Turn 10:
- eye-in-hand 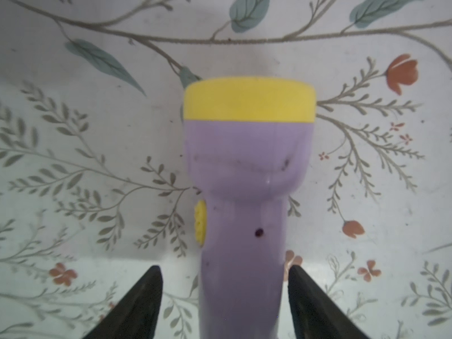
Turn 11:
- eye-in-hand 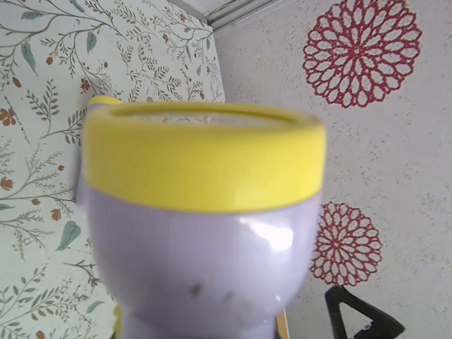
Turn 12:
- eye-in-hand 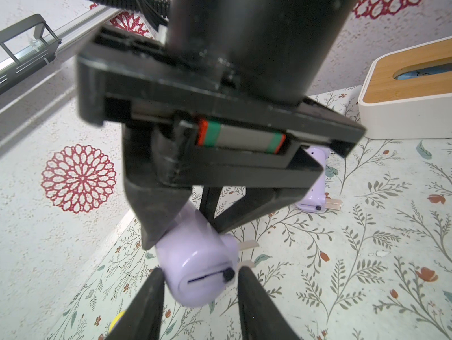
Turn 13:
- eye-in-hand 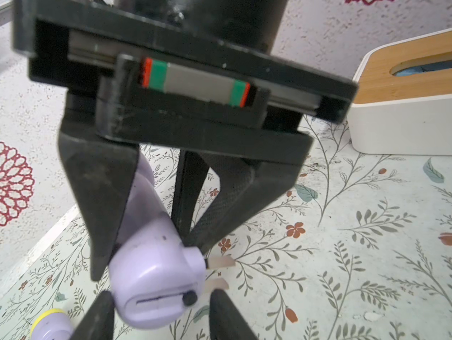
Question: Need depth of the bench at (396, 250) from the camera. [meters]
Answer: Around 0.229 meters

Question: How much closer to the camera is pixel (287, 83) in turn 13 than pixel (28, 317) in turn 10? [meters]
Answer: 0.042 meters

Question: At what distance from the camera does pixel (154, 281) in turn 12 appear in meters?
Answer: Around 0.078 meters

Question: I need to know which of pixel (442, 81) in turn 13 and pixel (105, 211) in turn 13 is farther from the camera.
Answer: Pixel (442, 81) in turn 13

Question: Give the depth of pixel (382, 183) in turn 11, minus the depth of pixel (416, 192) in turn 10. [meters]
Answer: 0.535 meters

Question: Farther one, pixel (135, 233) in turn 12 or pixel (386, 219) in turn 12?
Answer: Pixel (135, 233) in turn 12

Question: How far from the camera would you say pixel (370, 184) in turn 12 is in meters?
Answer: Around 0.273 meters

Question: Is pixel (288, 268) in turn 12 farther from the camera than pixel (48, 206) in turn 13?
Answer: No

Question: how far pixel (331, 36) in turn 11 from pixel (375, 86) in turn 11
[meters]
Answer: Around 0.131 meters

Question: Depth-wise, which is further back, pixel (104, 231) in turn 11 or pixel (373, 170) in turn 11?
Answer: Pixel (373, 170) in turn 11

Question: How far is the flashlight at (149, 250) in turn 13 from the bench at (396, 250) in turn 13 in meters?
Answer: Around 0.212 meters

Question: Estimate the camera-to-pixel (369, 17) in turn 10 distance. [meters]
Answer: Around 0.082 meters

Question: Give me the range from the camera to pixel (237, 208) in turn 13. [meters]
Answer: Around 0.094 meters

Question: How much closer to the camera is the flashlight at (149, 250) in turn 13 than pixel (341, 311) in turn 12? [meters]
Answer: 0.117 meters

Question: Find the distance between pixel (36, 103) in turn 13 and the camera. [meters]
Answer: Around 0.436 meters

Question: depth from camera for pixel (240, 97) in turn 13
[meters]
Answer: Around 0.069 meters

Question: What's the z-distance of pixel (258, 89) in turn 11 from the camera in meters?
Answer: Around 0.719 meters

